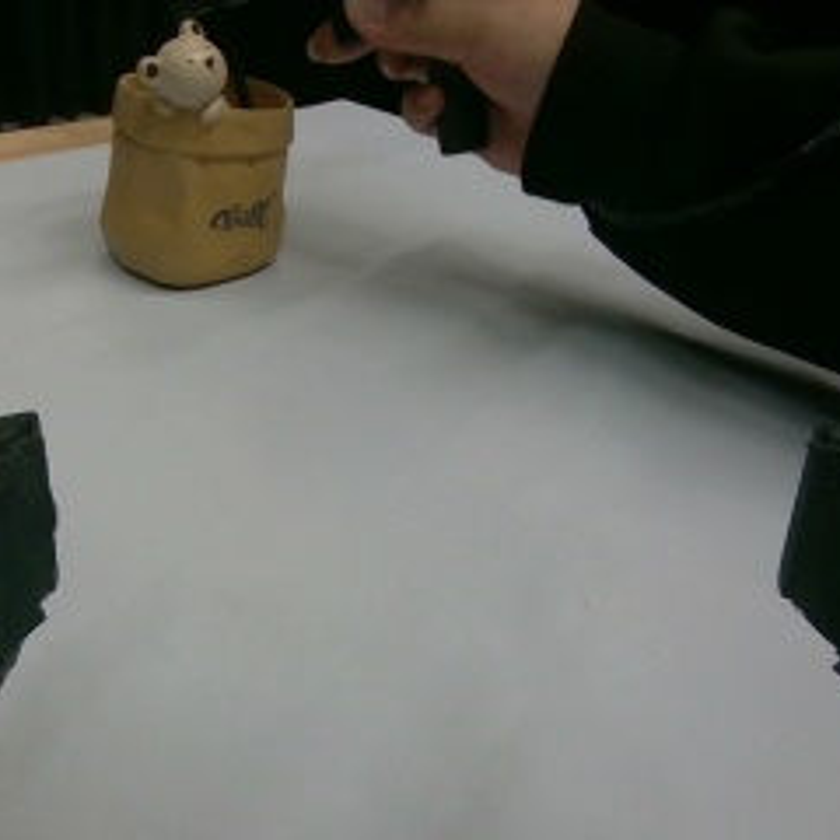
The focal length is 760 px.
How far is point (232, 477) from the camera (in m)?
0.24
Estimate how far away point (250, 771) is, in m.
0.16
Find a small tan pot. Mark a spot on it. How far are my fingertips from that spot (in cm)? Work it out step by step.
Where the fingertips would meet: at (415, 463), depth: about 11.2 cm
Small tan pot: at (194, 194), depth: about 31.2 cm
Ahead = object depth - fingertip depth = 31.2 - 11.2 = 20.0 cm
Right of the fingertips: about -7.2 cm
Down from the fingertips: about -9.9 cm
Straight-line distance = sqrt(ahead^2 + right^2 + down^2) = sqrt(20.0^2 + (-7.2)^2 + (-9.9)^2) = 23.4 cm
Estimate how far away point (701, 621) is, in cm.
22.1
